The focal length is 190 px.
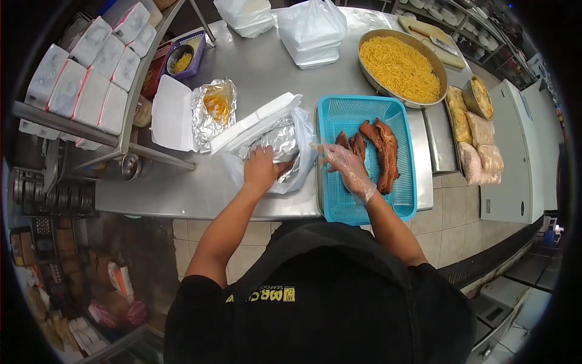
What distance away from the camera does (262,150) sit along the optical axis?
54.6 cm

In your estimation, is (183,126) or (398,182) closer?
(398,182)

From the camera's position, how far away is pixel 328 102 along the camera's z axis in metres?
0.540

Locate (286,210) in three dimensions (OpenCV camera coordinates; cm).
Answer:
(0.0, 8.1, 63.2)

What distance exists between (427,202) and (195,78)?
1.165 m

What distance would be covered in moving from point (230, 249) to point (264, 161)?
0.851 ft

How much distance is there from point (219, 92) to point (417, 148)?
0.840 m

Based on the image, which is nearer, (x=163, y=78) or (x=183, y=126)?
(x=163, y=78)

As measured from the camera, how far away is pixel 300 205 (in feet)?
2.081

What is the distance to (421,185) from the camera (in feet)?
1.914

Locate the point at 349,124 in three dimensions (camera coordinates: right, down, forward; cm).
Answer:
(22.1, -22.1, 60.9)

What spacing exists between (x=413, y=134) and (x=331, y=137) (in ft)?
1.188

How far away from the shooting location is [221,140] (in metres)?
0.438

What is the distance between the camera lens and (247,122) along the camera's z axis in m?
0.435

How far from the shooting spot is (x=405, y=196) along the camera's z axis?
52.5cm

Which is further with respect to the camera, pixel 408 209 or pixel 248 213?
pixel 408 209

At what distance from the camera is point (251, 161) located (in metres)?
0.531

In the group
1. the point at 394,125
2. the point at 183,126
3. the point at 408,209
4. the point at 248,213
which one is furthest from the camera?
the point at 183,126

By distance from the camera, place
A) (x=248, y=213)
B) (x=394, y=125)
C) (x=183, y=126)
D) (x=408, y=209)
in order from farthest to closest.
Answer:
(x=183, y=126) > (x=394, y=125) > (x=408, y=209) > (x=248, y=213)

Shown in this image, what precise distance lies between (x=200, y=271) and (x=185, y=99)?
0.655m

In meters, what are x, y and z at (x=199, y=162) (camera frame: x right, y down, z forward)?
(-0.336, -0.094, 0.661)

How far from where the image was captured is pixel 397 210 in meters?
0.546

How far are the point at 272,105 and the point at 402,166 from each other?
462 millimetres
